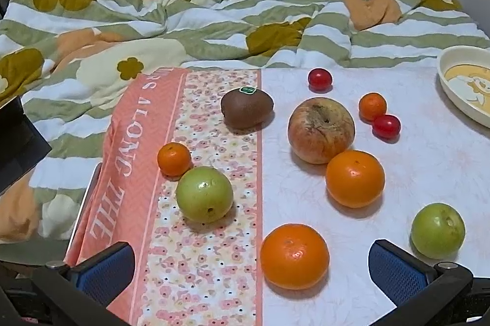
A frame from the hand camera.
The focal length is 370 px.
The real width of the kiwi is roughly 61 millimeters.
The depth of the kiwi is 420 millimeters.
